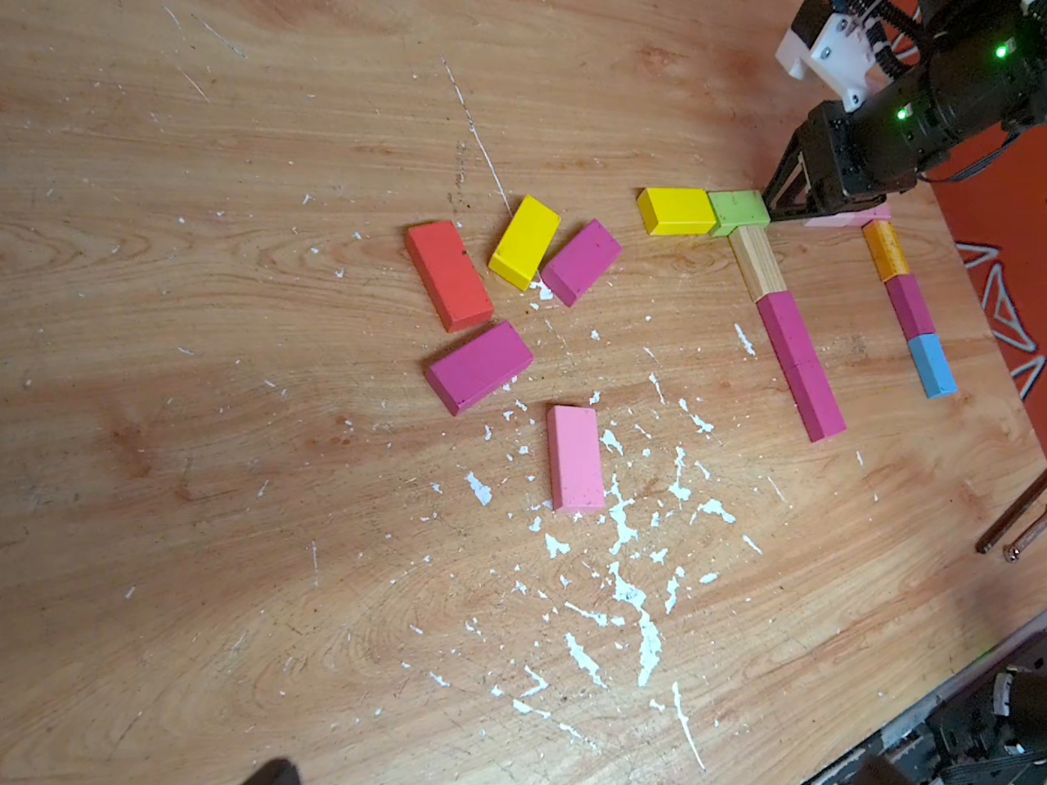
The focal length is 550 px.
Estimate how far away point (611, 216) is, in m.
0.42
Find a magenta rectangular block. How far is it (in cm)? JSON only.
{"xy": [493, 359], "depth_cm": 32.7}
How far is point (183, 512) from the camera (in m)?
0.26
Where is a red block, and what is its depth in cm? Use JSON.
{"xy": [438, 253], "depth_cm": 33.0}
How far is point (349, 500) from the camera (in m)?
0.29
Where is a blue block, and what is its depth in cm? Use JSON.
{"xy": [935, 373], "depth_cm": 52.2}
